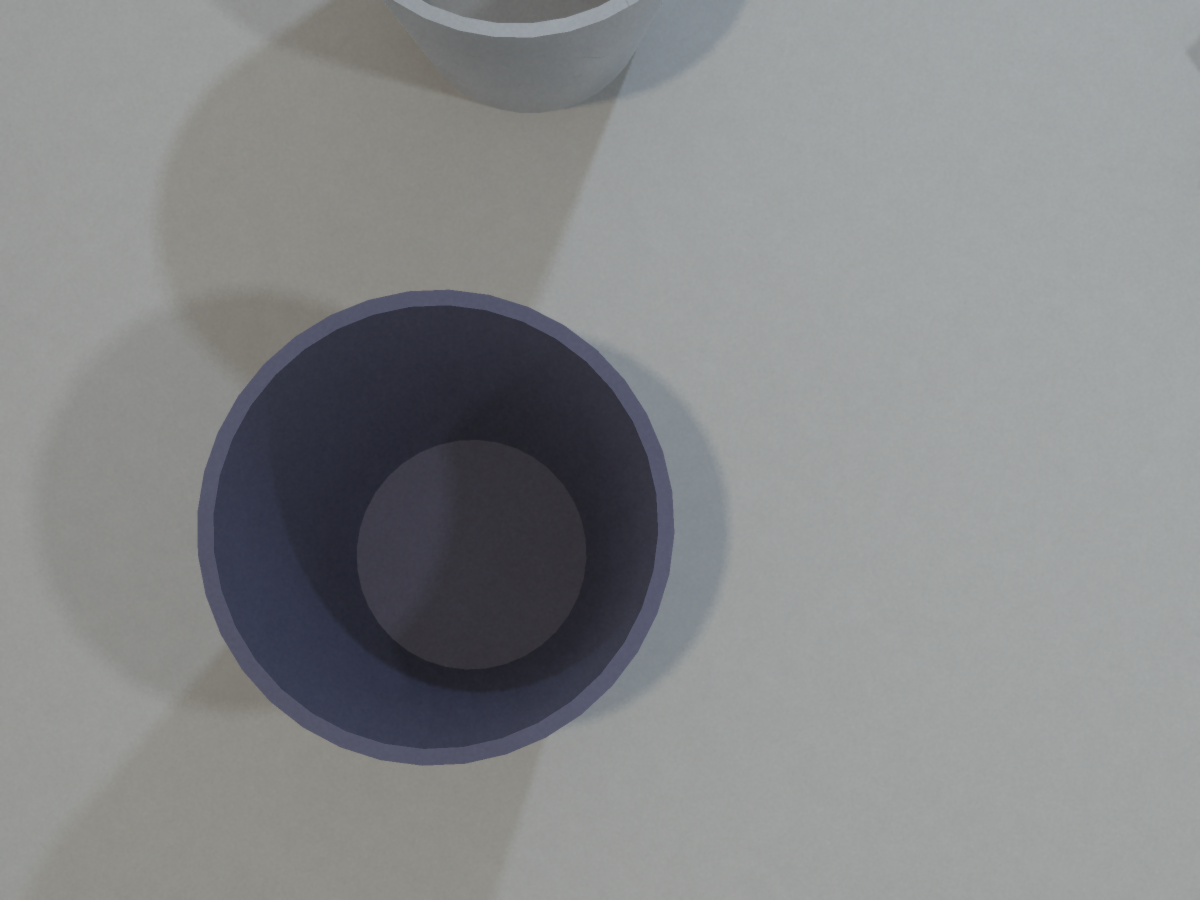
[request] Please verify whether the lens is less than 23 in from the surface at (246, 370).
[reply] Yes
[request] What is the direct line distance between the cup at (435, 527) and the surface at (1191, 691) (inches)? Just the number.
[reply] 7.4
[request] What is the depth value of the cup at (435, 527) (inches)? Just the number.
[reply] 15.0
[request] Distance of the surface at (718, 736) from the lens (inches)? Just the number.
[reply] 15.0
